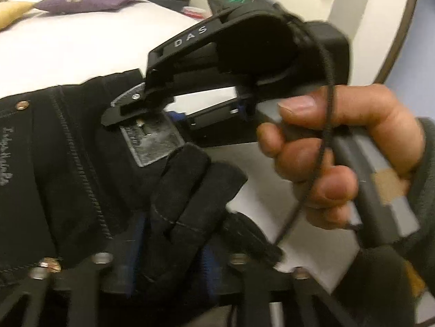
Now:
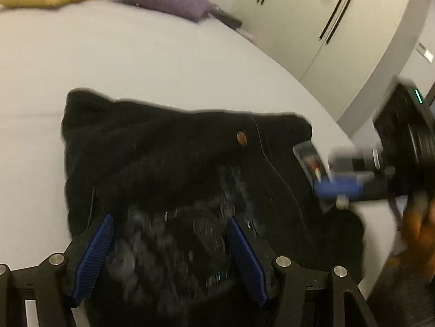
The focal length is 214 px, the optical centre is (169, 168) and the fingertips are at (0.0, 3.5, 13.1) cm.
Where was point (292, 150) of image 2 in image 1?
[110, 104]
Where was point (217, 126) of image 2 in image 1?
[8, 102]
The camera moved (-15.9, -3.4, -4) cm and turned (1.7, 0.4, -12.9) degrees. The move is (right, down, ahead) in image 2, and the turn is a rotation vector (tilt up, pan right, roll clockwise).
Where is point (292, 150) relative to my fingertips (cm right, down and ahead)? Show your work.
Match in image 1: (110, 104)
Lens distortion: too large to triangulate
Estimated depth ≈ 19.5 cm
Right of the camera ≈ 12.7 cm
Down from the camera ≈ -1.8 cm
From the fingertips = (right, down, depth) - fingertips = (12.7, -1.8, 19.5) - (0.0, 3.5, 13.1) = (12.7, -5.3, 6.4) cm
Is that point where the fingertips would close? no
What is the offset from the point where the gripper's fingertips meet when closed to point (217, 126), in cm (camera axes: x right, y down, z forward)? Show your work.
Match in image 1: (8, 102)
Lens distortion: too large to triangulate
Estimated depth ≈ 18.0 cm
Right of the camera = (x - centre x) * depth / focal length = (217 - 169) * 18.0 / 214 = 4.0 cm
Down from the camera = (y - centre y) * depth / focal length = (126 - 168) * 18.0 / 214 = -3.5 cm
From the fingertips = (right, down, depth) - fingertips = (4.0, -3.5, 18.0) - (0.0, 3.5, 13.1) = (4.0, -7.0, 4.9) cm
Is that point where the fingertips would close? no
